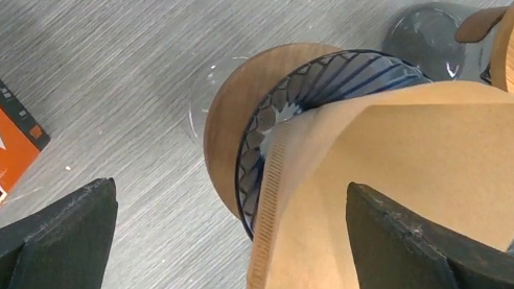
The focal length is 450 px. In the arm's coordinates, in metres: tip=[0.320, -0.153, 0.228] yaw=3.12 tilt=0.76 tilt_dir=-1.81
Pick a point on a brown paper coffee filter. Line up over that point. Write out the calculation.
Brown paper coffee filter: pixel (441, 142)
Where the gripper would land: (202, 153)
Gap right in the picture ≈ 0.076 m
Gap up in the picture ≈ 0.014 m
Picture right, in the arm's axes = (cos(yaw), sin(yaw)) = (cos(3.12), sin(3.12)) = (-1.000, 0.022)
Picture up, in the arm's axes = (-sin(yaw), cos(yaw)) = (-0.022, -1.000)
Move = gap right * picture right + gap up * picture up = 0.076 * (-1.000, 0.022) + 0.014 * (-0.022, -1.000) = (-0.076, -0.012) m
New position = tip + move = (0.320, -0.153) + (-0.076, -0.012) = (0.244, -0.165) m
Length of the move = sqrt((-0.076)^2 + (-0.012)^2) = 0.077 m
Lined up before the move (within 0.02 m)? 0.077 >= 0.02, so no
